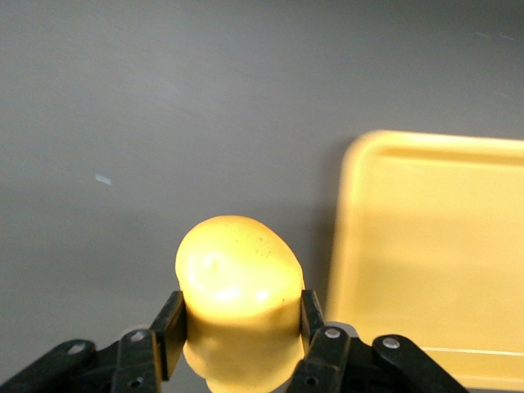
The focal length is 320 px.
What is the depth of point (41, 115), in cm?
30.9
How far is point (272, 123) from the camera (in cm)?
31.2
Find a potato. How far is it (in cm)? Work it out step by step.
Pixel: (237, 279)
Opposite edges: (186, 310), (300, 298)
Span in pixels = sqrt((300 - 186)**2 + (310 - 298)**2) = 115 px
Physical span ~ 5.4 cm
Distance = focal length * physical span / span in pixels = 320 * 5.4 / 115 = 15.0 cm
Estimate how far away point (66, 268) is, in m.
0.336
